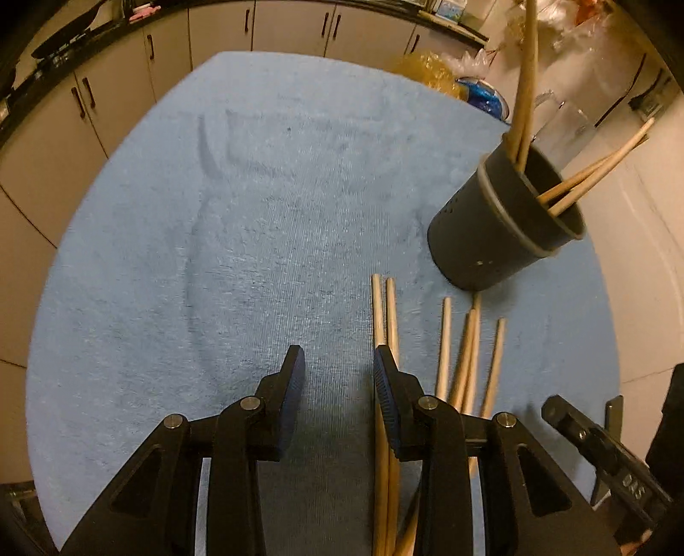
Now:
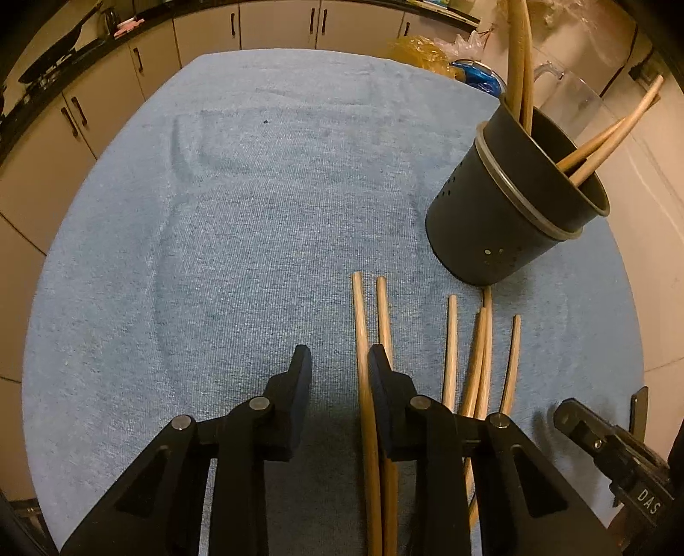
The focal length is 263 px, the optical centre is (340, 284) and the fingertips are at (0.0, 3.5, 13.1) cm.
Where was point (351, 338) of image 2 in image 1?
[364, 328]
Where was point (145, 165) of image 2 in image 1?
[174, 158]
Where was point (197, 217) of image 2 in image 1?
[228, 212]
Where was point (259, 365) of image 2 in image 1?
[285, 347]
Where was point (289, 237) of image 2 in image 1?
[312, 238]
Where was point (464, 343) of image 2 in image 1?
[456, 339]
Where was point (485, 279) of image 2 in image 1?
[475, 285]
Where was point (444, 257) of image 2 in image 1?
[442, 264]
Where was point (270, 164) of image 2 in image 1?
[294, 170]
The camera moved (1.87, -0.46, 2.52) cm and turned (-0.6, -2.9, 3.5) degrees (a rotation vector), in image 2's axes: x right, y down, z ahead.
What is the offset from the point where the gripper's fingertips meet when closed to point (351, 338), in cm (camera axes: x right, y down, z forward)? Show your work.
Match in image 1: (364, 328)
Lens distortion: small
Without the rotation = (364, 328) rotated by (0.6, 2.9, -3.5) degrees = (380, 323)
Parallax in x = 380 - 351 = 29 px
Pixels from centre = 380 - 340 = 40 px
Depth = (focal length × move right - pixels from centre × move ahead) / parallax = (263 × 1.87 - 40 × 2.52) / 29 = (491.81 - 100.8) / 29 = 391.01 / 29 = 13.5 cm
Right of the camera = (x - centre x) × depth / focal length = (351 - 340) × 13.5 / 263 = 0.6 cm
Down from the camera = (y - centre y) × depth / focal length = (338 - 284) × 13.5 / 263 = 2.8 cm
From the fingertips = (right, down, depth) - fingertips = (0.6, 2.8, 13.5) - (0.0, 3.5, 13.1) = (0.6, -0.7, 0.4) cm
Between the fingers? maybe
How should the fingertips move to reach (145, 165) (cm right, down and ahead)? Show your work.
Match in image 1: (174, 158)
Lens distortion: too large to triangulate
Depth by eye ≈ 16.2 cm
Right of the camera ≈ -16.7 cm
Down from the camera ≈ -10.2 cm
From the fingertips = (right, down, depth) - fingertips = (-16.7, -10.2, 16.2) - (0.0, 3.5, 13.1) = (-16.7, -13.7, 3.1) cm
Between the fingers? no
